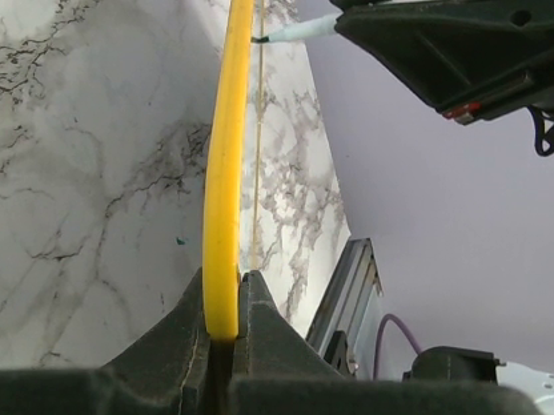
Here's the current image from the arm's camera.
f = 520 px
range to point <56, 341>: 20 cm
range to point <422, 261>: 73 cm
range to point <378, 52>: 26 cm
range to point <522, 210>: 67 cm
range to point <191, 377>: 7 cm
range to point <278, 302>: 42 cm
